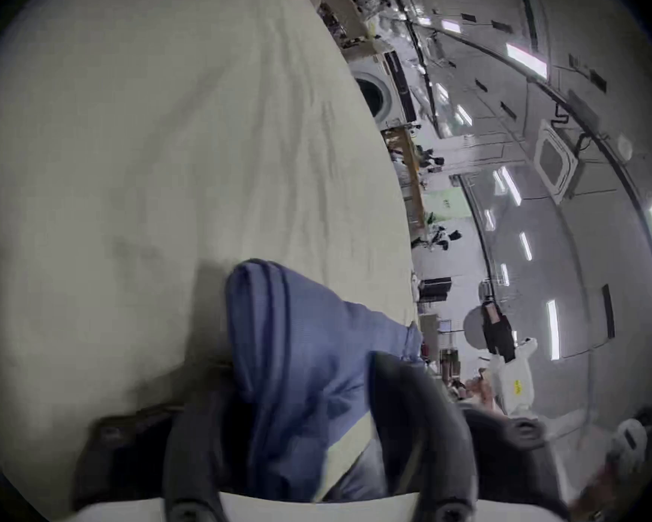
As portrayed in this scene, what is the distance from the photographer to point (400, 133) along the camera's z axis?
56.81 inches

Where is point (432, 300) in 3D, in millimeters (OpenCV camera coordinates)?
(3904, 1427, 7133)

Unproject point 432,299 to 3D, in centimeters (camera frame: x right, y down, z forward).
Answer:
(386.2, 139.0, 708.9)

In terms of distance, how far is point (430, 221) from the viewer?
13.514 feet

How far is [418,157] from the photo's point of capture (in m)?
4.124

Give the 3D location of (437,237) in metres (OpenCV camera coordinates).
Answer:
(2.177, -0.450, 3.787)

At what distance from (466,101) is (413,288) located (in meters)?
9.108

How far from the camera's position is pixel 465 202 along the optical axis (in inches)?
188.26

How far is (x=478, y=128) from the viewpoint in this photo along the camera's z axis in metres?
5.265

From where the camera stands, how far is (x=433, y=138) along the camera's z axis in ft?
19.305

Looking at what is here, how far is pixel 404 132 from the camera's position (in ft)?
4.667

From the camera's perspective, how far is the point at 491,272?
5.753m

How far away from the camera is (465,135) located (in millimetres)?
5325
